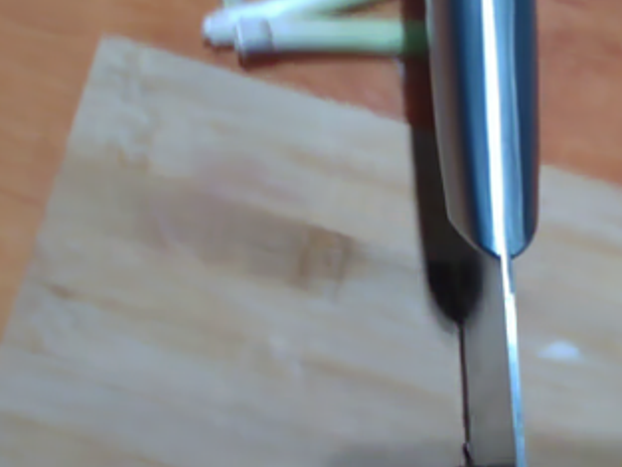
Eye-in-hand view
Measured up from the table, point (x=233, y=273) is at 0.6 inches.
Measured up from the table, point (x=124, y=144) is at 0.7 inches.
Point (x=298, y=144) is 0.7 inches above the table.
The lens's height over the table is 10.8 inches.
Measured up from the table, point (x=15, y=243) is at 0.0 inches.
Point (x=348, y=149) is 0.7 inches above the table.
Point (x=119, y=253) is 0.6 inches above the table.
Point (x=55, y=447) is 0.6 inches above the table.
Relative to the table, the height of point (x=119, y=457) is 0.6 inches.
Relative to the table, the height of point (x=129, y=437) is 0.6 inches.
